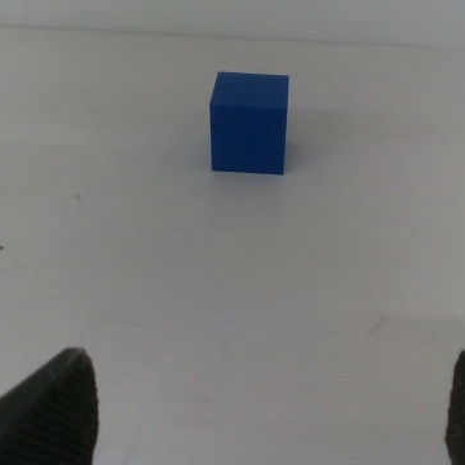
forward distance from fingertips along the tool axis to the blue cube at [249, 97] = 30 centimeters
